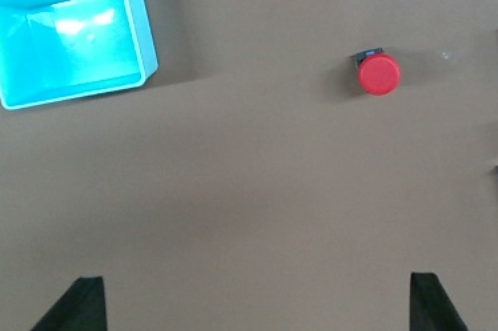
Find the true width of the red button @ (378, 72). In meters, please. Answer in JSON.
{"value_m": 0.038}
